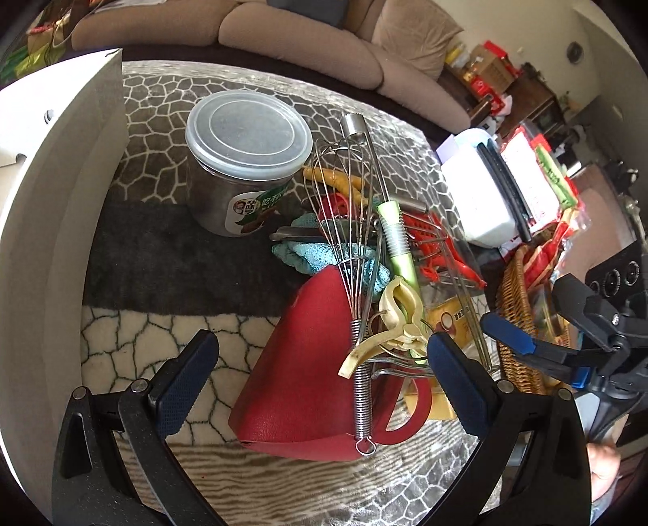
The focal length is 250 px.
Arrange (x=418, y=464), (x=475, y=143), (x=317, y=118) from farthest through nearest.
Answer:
(x=475, y=143) > (x=317, y=118) > (x=418, y=464)

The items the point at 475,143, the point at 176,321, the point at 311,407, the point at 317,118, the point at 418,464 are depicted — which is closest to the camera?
the point at 311,407

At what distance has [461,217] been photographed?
0.38 meters

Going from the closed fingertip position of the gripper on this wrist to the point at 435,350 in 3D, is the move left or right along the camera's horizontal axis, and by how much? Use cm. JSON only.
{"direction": "right", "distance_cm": 5.2}

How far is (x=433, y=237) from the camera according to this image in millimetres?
220

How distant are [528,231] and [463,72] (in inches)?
69.08

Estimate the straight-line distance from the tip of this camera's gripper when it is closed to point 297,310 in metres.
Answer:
0.02

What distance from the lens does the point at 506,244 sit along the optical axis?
16.54 inches

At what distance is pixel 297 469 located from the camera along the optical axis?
139 mm

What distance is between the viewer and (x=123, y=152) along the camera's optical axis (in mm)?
157

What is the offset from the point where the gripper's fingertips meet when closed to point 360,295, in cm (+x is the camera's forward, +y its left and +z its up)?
(0.7, -2.1, 1.6)

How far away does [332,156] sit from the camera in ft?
0.99

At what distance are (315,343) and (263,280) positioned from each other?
86mm

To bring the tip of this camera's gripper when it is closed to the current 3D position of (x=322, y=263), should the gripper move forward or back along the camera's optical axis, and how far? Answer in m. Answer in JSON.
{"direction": "forward", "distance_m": 0.035}

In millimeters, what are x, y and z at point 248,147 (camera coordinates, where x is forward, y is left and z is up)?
(133, 44, 67)

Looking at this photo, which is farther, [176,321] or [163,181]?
[163,181]

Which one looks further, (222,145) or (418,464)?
(418,464)

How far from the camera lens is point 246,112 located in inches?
5.63

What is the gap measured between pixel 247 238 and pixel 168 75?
0.997ft

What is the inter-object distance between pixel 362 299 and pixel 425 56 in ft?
5.12

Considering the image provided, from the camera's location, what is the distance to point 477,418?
0.06 m

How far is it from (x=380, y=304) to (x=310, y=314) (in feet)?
0.13

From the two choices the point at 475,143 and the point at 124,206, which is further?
the point at 475,143

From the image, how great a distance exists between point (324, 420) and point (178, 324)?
0.12 meters

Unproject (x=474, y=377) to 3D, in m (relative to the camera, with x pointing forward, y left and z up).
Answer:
(0.072, -0.056, -0.043)

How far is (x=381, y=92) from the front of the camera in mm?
817

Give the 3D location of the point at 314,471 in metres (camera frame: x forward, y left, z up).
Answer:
(0.142, 0.006, -0.164)
